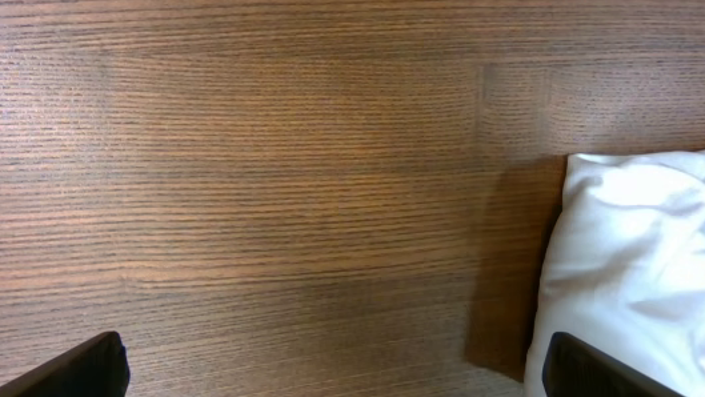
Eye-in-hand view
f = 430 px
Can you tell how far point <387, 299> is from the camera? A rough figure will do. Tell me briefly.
Approximately 21 centimeters.
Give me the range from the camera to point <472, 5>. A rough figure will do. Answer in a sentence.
That's 20 centimeters.
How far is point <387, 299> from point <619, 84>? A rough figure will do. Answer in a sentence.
I get 16 centimeters.
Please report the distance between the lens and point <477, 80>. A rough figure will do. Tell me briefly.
Maybe 20 centimeters.
